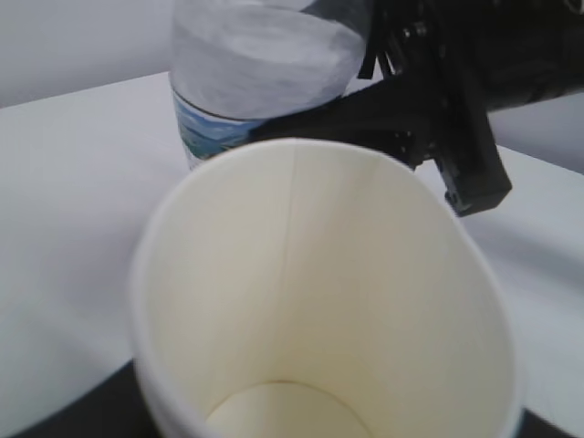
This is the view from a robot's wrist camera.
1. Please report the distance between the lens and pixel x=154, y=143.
About 39.6 centimeters
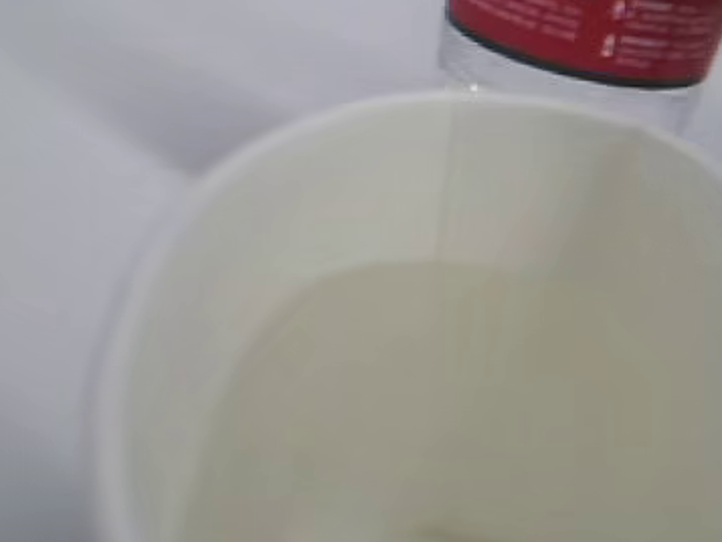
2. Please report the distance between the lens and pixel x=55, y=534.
About 21.0 centimeters
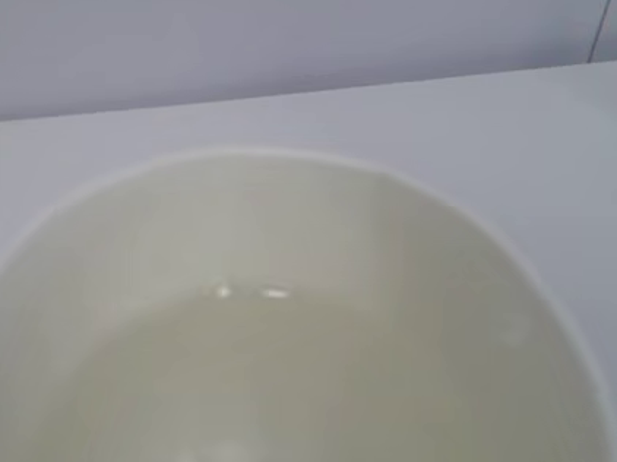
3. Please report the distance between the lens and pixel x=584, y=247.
About 26.8 centimeters
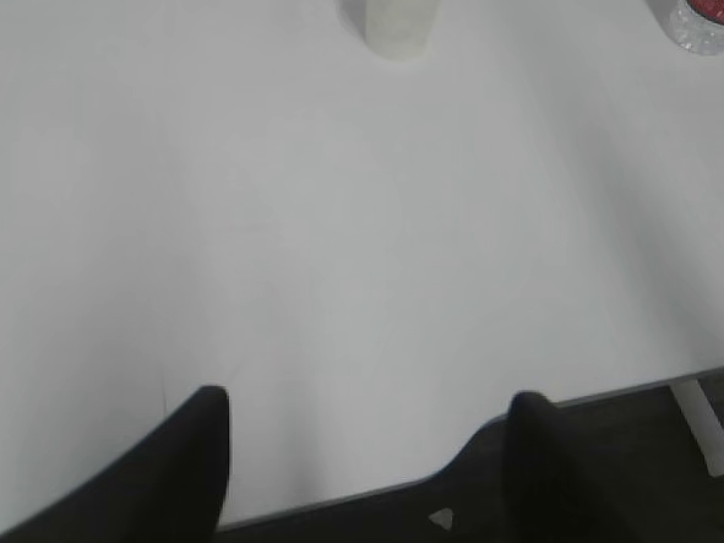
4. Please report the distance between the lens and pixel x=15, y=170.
About 41.6 centimeters
